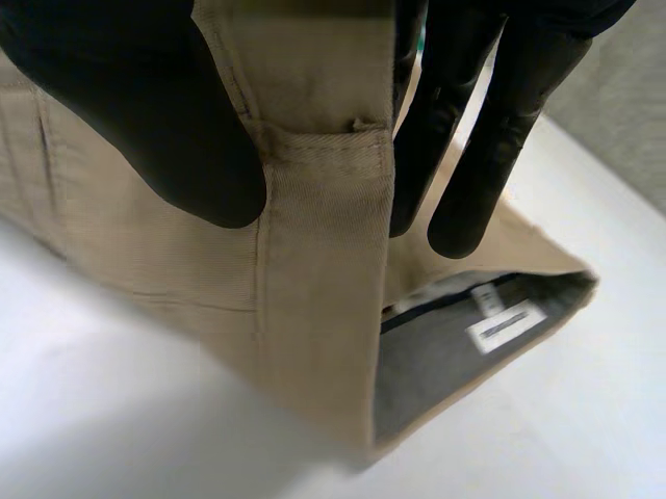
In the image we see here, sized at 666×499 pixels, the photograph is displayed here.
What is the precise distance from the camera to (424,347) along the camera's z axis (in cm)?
20.7

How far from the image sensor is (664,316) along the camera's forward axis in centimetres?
35.4

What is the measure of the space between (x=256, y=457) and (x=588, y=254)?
355 mm

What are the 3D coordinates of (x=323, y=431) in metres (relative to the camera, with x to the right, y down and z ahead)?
(-0.002, 0.072, 0.158)

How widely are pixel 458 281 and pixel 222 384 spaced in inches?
5.81

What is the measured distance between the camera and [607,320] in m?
0.308

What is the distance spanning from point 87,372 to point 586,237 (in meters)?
0.424

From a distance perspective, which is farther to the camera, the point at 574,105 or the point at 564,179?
the point at 574,105

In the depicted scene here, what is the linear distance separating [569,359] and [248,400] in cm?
21.0

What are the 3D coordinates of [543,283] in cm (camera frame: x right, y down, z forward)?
(14.7, 2.6, 28.1)

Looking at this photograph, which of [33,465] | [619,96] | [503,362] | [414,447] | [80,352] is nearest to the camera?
[33,465]

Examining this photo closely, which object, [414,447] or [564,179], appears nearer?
[414,447]

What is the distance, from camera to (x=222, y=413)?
0.149m

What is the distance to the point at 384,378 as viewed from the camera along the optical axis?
18.4 centimetres

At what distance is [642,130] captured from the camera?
58.4 cm

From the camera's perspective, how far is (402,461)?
16.6 cm

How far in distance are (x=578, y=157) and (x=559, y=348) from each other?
43.1cm

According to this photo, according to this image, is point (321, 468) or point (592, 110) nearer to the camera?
point (321, 468)

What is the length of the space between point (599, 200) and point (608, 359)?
0.291 m

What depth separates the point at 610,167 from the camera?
2.036 ft

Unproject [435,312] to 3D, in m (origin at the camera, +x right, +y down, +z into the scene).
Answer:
(0.059, 0.037, 0.229)

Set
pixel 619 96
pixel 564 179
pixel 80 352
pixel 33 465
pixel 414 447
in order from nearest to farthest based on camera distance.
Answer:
pixel 33 465 < pixel 80 352 < pixel 414 447 < pixel 564 179 < pixel 619 96

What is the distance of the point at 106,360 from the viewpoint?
14.3 cm
